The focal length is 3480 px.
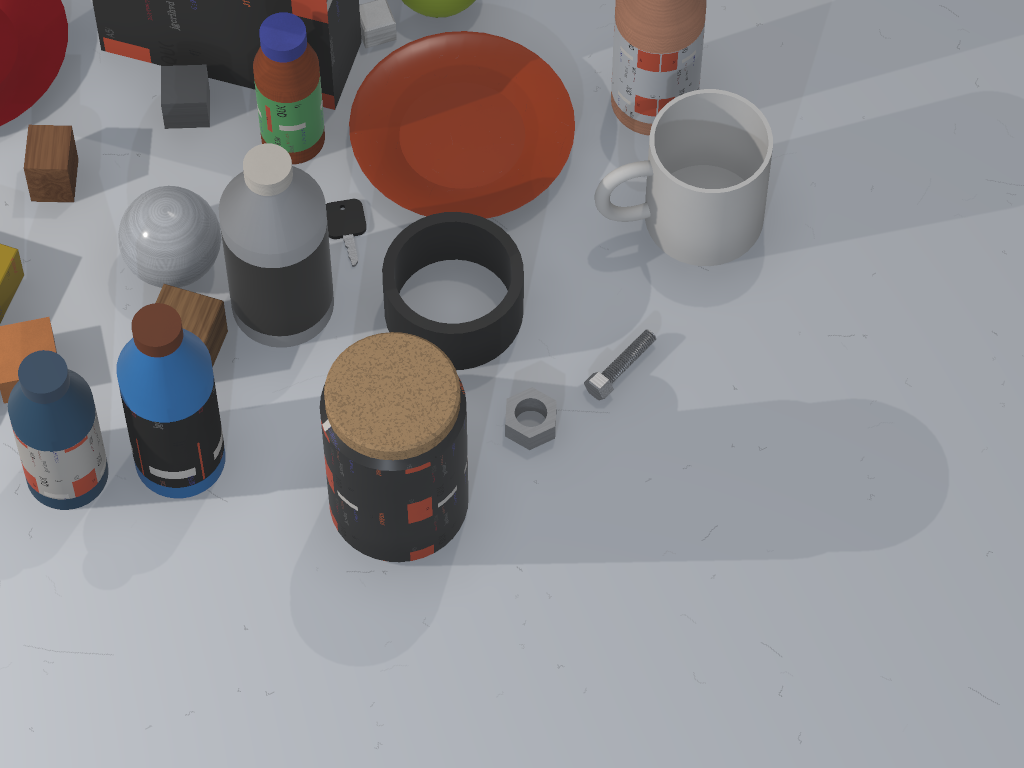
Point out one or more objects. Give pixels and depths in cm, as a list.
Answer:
- bottle (57, 432): 212.4 cm
- plate (462, 125): 234.3 cm

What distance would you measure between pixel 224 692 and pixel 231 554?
94 millimetres

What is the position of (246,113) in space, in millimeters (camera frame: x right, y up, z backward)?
(-179, 183, -2352)

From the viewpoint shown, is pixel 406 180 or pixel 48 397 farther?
pixel 406 180

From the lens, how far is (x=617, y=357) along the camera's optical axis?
2251 millimetres

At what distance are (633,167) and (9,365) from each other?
1.375 feet

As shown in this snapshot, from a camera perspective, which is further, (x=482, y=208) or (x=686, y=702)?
(x=482, y=208)

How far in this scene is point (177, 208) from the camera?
2.24 metres

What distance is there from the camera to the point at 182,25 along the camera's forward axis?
7.603ft

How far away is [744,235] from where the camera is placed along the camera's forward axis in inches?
89.63

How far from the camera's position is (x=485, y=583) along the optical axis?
2184 mm

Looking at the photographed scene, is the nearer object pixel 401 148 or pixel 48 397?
pixel 48 397

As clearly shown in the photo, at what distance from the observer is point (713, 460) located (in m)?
2.23

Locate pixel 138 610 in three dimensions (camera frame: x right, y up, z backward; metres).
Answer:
(-0.233, -0.141, -2.174)

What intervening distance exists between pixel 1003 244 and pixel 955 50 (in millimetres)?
156

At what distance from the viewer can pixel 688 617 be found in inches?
85.54

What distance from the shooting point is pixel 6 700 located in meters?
2.15

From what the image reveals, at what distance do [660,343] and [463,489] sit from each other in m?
0.19
